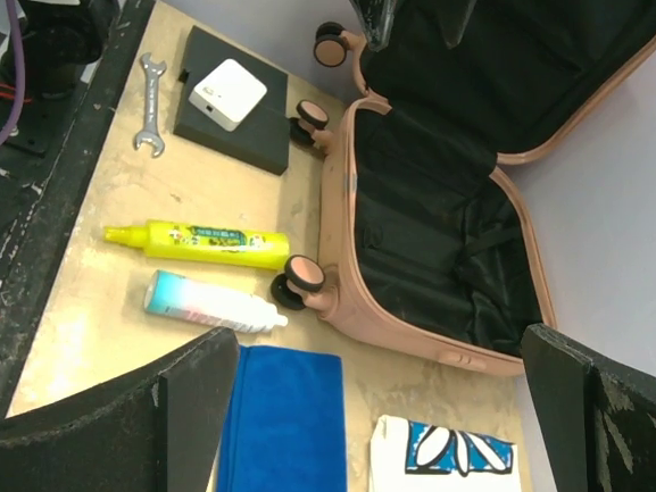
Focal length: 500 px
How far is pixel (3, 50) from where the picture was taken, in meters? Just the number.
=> 0.595
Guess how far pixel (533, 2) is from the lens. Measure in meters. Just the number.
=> 0.691
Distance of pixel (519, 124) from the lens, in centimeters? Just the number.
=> 85.6
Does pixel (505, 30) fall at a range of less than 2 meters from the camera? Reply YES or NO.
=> YES.
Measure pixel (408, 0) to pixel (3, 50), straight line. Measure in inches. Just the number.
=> 19.9
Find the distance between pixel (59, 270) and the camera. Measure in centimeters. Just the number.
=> 52.4
